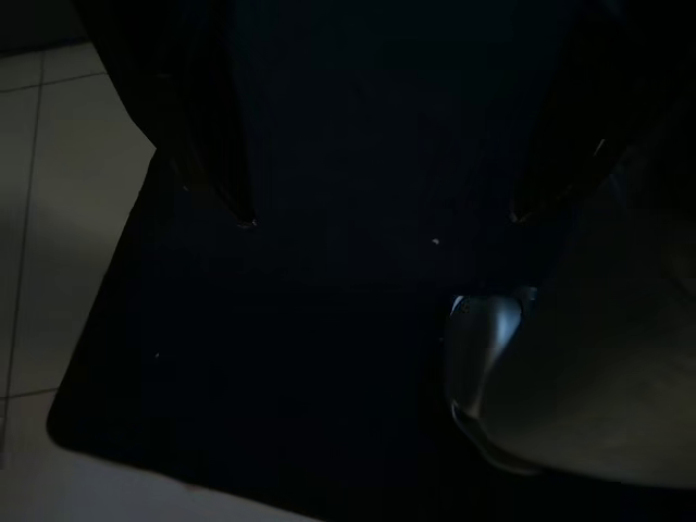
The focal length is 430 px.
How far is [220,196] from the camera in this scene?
0.092 metres

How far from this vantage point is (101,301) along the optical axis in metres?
0.706

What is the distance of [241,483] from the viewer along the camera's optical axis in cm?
60.4

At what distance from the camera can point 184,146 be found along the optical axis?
0.076 m

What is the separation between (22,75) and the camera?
891mm

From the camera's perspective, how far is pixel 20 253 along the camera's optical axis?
764 mm

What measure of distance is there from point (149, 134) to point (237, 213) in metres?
0.029

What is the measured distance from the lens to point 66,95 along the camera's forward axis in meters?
0.864

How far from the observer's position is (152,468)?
621mm

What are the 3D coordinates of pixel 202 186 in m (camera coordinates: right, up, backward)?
(-0.030, 0.017, -0.089)

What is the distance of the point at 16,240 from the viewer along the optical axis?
30.49 inches

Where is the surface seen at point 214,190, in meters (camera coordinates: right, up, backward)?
(-0.028, 0.017, -0.090)

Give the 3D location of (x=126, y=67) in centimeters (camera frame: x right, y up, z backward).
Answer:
(-3.3, 3.0, -6.4)

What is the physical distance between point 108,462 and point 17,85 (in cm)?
78.2
